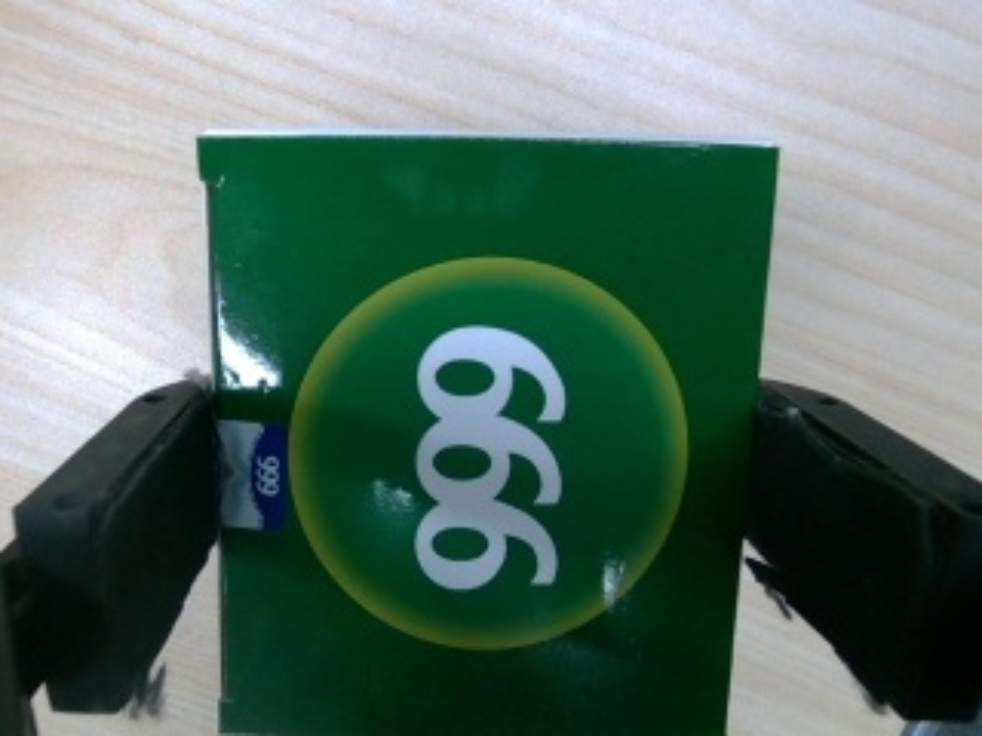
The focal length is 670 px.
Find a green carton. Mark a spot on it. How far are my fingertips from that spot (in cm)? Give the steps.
Where the fingertips would meet: pixel (468, 406), depth ≈ 11.2 cm
Green carton: pixel (492, 292), depth ≈ 8.0 cm
Ahead = object depth - fingertip depth = 8.0 - 11.2 = -3.2 cm
Right of the fingertips ≈ 0.0 cm
Down from the fingertips ≈ -1.5 cm
Distance = √(ahead² + right² + down²) = √((-3.2)² + 0.0² + (-1.5)²) = 3.5 cm
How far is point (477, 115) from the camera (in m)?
0.155
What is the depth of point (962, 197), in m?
0.158
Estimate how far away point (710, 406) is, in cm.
8.2
